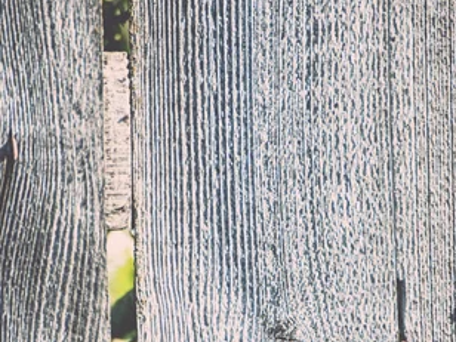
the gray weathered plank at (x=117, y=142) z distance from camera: 486 millimeters
